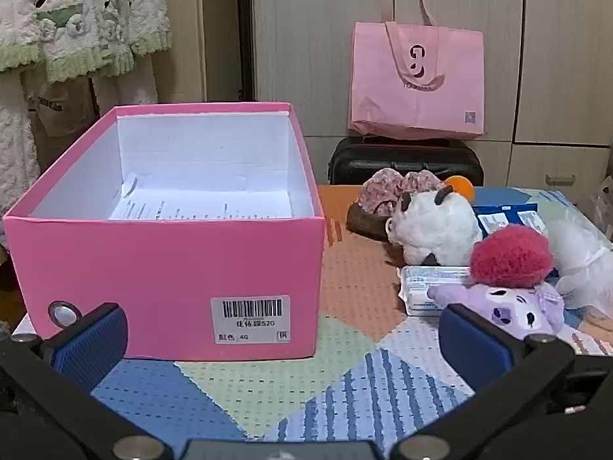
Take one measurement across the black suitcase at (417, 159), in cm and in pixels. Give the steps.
True size ≈ 34.8 cm
Opposite edges: (331, 159), (479, 160)
Size in the image = √((479 - 331)² + (160 - 159)²) = 148 px
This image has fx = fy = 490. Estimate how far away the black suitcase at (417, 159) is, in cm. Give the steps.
Distance from the camera = focal length × true size / size in the image = 490 × 34.8 / 148 = 115.2 cm
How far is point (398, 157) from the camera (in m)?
1.07
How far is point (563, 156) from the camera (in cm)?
122.0
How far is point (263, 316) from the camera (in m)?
0.30
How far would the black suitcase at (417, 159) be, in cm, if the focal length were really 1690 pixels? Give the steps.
Distance from the camera = focal length × true size / size in the image = 1690 × 34.8 / 148 = 397.4 cm
